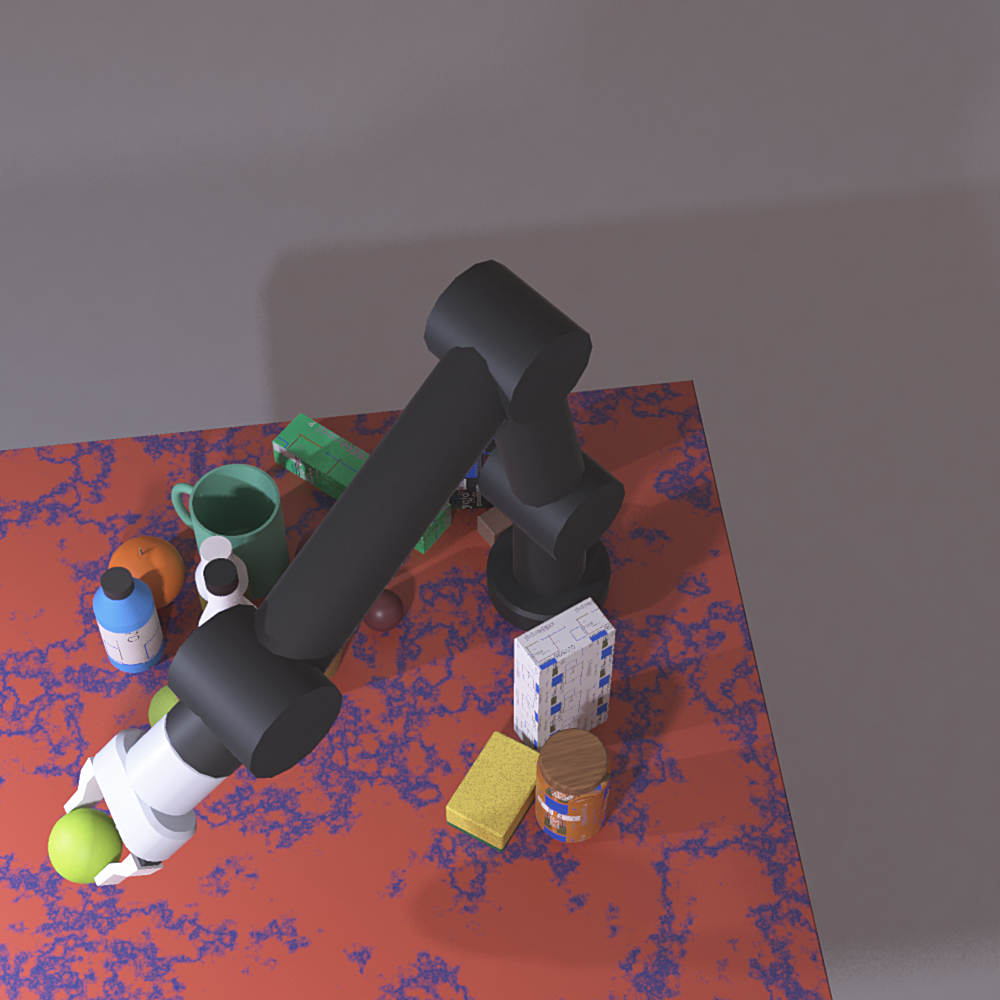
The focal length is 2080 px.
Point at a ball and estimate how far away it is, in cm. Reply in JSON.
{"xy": [385, 612], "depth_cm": 203.7}
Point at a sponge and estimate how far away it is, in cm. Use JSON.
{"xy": [495, 792], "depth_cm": 193.1}
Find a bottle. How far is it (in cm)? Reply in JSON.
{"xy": [128, 621], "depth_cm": 196.9}
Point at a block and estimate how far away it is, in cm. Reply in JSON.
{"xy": [492, 524], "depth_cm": 210.6}
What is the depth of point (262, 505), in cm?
209.1
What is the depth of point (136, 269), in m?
3.237
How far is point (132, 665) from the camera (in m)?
2.031
